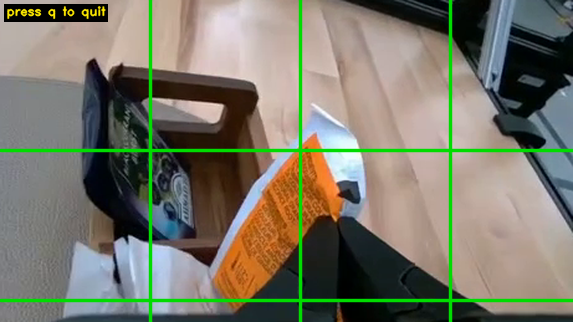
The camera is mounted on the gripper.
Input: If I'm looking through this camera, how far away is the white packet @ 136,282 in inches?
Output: 4.6 inches
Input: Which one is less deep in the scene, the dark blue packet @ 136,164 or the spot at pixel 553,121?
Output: the dark blue packet @ 136,164
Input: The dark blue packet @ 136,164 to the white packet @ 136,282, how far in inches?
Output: 2.2 inches
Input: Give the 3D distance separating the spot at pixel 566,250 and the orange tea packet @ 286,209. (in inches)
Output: 11.8 inches
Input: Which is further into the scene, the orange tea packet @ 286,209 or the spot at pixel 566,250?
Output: the spot at pixel 566,250
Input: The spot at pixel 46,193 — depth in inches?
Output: 7.9 inches
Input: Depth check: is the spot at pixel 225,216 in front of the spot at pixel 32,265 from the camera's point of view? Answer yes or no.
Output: no
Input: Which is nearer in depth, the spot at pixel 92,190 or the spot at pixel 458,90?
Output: the spot at pixel 92,190
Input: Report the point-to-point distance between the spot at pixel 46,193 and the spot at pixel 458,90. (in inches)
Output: 15.5 inches
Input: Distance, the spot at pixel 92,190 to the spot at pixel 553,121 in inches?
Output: 115.5 inches
